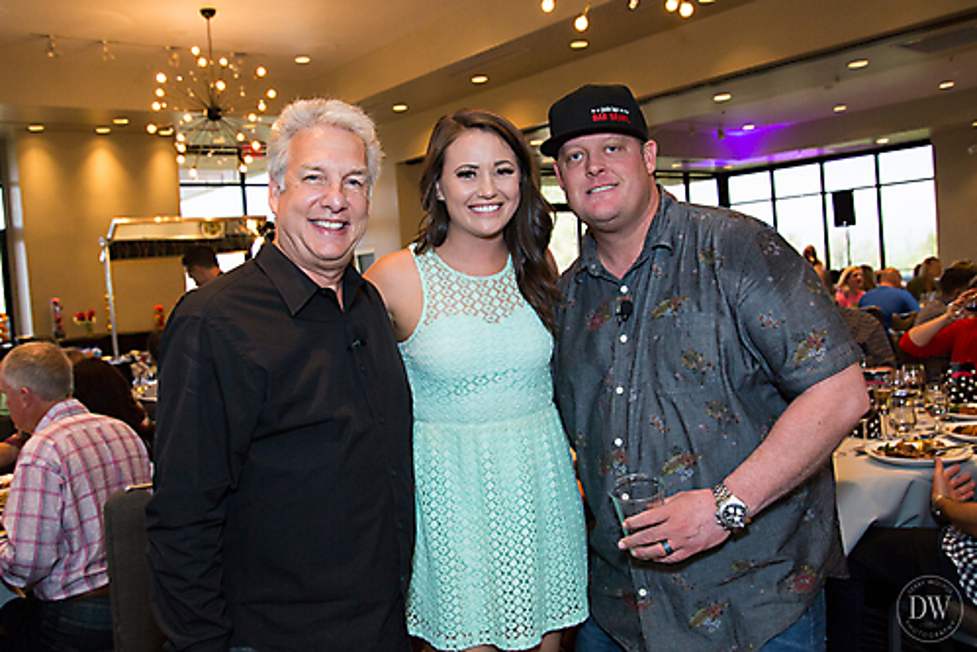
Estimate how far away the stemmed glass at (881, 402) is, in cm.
348.6
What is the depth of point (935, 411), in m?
3.599
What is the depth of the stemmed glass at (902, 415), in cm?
332.4
